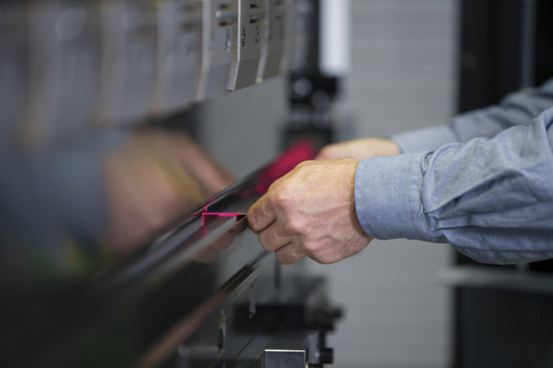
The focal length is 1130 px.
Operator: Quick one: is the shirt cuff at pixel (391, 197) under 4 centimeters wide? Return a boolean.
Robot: false
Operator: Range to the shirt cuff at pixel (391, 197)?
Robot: approximately 114 centimeters
